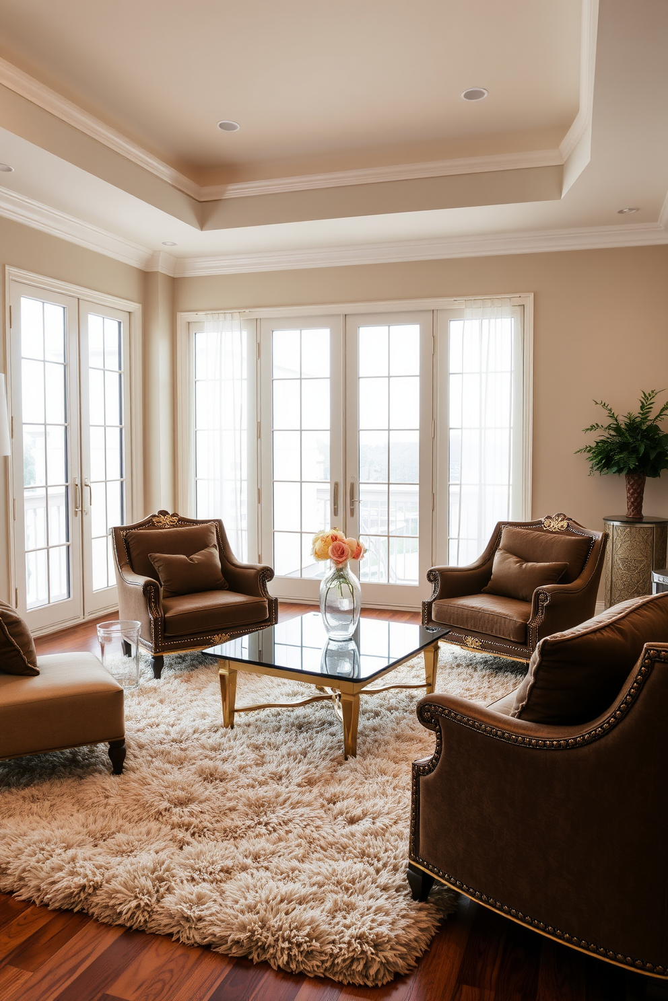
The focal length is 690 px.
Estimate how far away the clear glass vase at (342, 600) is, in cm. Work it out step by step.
Opposite edges: (346, 560), (345, 640)
Real size ~ 38.9 cm
Apparent size = sqrt((346 - 345)**2 + (640 - 560)**2) = 80 px
Depth = focal length * real size / apparent size = 690 * 38.9 / 80 = 335.5 cm
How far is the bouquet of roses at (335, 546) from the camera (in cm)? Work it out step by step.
Opposite edges: (311, 549), (367, 549)
Real size ~ 27.4 cm
Apparent size = 367 - 311 = 56 px
Depth = focal length * real size / apparent size = 690 * 27.4 / 56 = 337.6 cm
